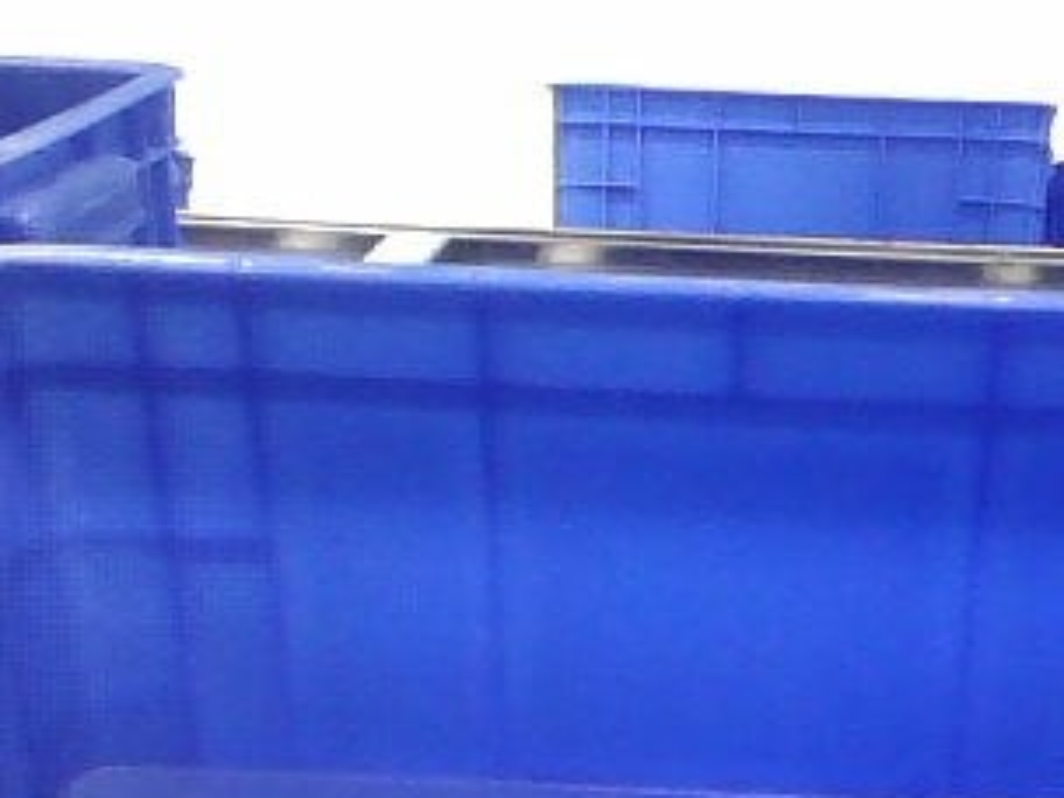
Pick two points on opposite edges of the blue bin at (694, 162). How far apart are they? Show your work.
Real size ≈ 42.3 cm
Edges: (559, 155), (1048, 176)
Apparent size = √((1048 - 559)² + (176 - 155)²) = 489 px
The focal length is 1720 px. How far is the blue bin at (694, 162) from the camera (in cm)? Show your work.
Depth = focal length · real size / apparent size = 1720 · 42.3 / 489 = 148.8 cm
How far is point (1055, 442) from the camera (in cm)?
47.7
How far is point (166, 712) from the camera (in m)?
0.52
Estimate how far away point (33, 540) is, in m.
0.49
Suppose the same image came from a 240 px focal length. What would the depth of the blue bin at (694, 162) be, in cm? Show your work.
Depth = focal length · real size / apparent size = 240 · 42.3 / 489 = 20.8 cm
